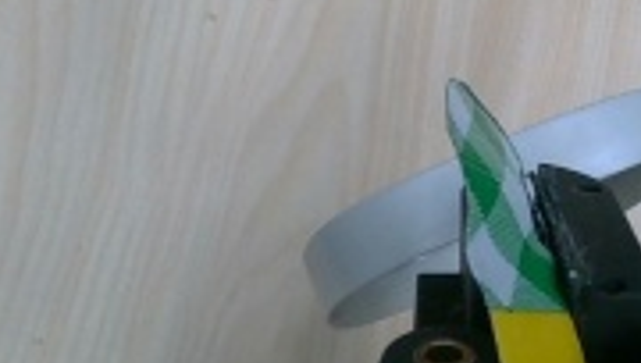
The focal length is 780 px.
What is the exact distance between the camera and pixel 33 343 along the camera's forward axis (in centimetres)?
29.6

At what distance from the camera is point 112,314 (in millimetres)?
296

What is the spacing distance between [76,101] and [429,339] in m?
0.261

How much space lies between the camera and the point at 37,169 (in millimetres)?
308

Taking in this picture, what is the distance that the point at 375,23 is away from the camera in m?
0.309

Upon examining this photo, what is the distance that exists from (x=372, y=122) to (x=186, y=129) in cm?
7.0

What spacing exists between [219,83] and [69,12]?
0.064 meters

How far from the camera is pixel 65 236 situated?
0.303 meters

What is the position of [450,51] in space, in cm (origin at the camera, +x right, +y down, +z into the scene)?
(5.2, -5.2, 30.5)

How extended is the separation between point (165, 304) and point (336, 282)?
0.183m

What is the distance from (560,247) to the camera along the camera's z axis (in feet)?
0.283

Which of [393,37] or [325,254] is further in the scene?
[393,37]

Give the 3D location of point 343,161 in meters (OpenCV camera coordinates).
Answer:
(0.010, -0.008, 0.299)

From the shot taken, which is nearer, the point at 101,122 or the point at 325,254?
the point at 325,254

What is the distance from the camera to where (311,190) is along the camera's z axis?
29.8 cm

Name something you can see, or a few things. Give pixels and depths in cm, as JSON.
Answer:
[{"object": "green-checked seal", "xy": [496, 197], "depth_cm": 9.1}]

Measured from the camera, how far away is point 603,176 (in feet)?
0.336
